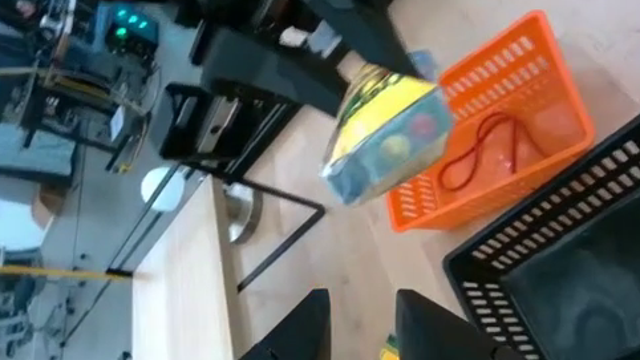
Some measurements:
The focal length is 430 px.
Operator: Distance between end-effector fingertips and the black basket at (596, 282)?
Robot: about 9.3 in
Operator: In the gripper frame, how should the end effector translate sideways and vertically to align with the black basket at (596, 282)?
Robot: 6.6 in to the right and 2.8 in down
